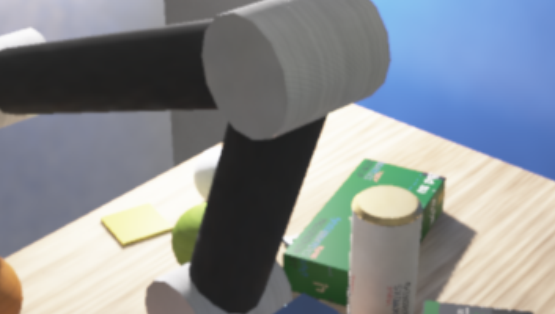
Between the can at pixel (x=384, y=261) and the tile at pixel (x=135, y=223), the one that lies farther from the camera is the tile.
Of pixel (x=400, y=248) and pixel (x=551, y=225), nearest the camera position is pixel (x=400, y=248).
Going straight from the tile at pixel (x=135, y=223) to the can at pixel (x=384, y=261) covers 30 cm.
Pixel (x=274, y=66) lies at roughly 56 cm from the camera.
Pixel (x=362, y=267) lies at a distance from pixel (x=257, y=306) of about 11 cm.
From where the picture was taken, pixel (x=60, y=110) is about 80 cm away.
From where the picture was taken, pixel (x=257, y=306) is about 74 cm away.
